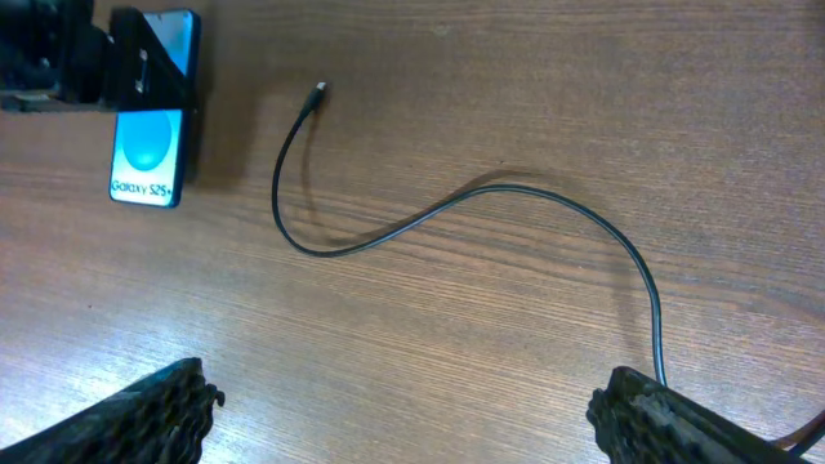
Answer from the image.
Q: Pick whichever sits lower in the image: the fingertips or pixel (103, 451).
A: Pixel (103, 451) is lower in the image.
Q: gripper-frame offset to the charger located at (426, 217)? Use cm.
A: Using the gripper's own axes, the move from the fingertips to the charger located at (426, 217) is 1.1cm to the right, 4.8cm down and 21.3cm forward.
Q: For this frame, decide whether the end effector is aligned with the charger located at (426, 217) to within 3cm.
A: no
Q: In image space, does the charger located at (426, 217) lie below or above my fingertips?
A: In the image, the charger located at (426, 217) is above the fingertips.
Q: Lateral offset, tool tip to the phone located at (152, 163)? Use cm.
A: The left-right offset of the phone located at (152, 163) with respect to the end effector is 20.8cm to the left.
